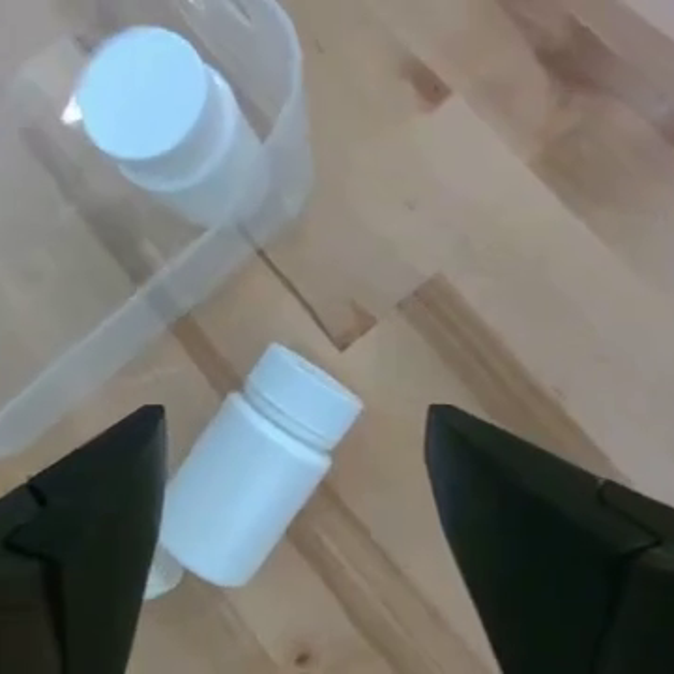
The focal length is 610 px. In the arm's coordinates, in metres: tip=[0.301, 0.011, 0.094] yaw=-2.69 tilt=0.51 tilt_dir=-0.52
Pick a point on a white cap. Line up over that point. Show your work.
White cap: pixel (296, 394)
Going straight down, the gripper lands at: (376, 404)
Offset right in the image: about -0.019 m
Offset up in the image: about 0.004 m
Image right, in the arm's axes = (cos(yaw), sin(yaw)) = (cos(-2.69), sin(-2.69)) = (-0.900, -0.436)
Image up, in the arm's axes = (-sin(yaw), cos(yaw)) = (0.436, -0.900)
Move = offset right * image right + offset up * image up = -0.019 * (-0.900, -0.436) + 0.004 * (0.436, -0.900) = (0.019, 0.005) m
New position = tip + move = (0.301, 0.011) + (0.019, 0.005) = (0.320, 0.016) m
Length of the move = sqrt(0.019^2 + 0.005^2) = 0.01965 m
Lined up already (within 0.02 m)? 0.01965 < 0.02, so yes
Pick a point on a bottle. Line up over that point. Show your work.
Bottle: pixel (246, 480)
Going straight down, the gripper lands at: (376, 404)
Offset right in the image: about -0.035 m
Offset up in the image: about -0.021 m
Image right, in the arm's axes = (cos(yaw), sin(yaw)) = (cos(-2.69), sin(-2.69)) = (-0.900, -0.436)
Image up, in the arm's axes = (-sin(yaw), cos(yaw)) = (0.436, -0.900)
Move = offset right * image right + offset up * image up = -0.035 * (-0.900, -0.436) + (-0.021) * (0.436, -0.900) = (0.022, 0.034) m
New position = tip + move = (0.301, 0.011) + (0.022, 0.034) = (0.323, 0.045) m
Length of the move = sqrt(0.022^2 + 0.034^2) = 0.040 m
Lined up already (within 0.02 m)? 0.040 >= 0.02, so no
